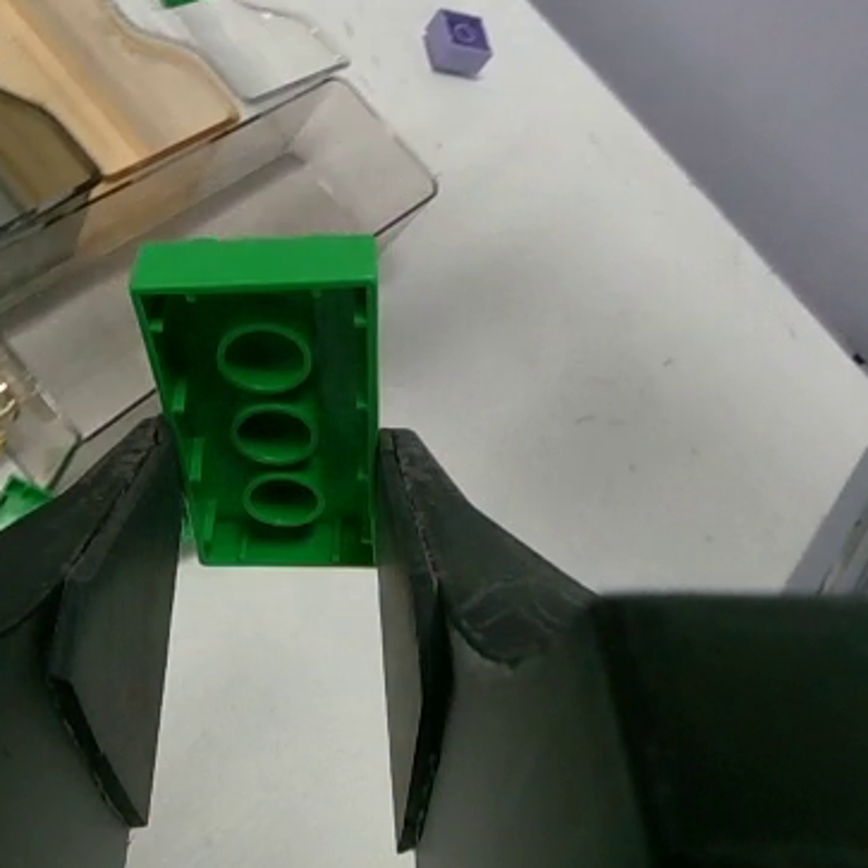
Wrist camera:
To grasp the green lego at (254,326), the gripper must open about 3 cm.
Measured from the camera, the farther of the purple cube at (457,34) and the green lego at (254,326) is the purple cube.
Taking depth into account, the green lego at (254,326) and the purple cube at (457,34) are 50 cm apart.
